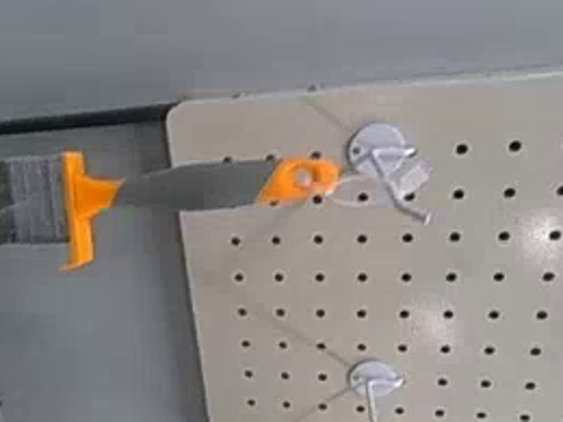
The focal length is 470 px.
Looking at this photo, what's the depth of the brush @ x=133, y=189?
0.257 m

Where along the depth axis is the spot at pixel x=180, y=156, counting from the camera?
0.315 m

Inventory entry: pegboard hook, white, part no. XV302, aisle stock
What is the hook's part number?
XV302

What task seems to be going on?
Hanging

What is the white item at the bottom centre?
A pegboard hook

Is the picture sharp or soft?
Somewhat soft and blurry

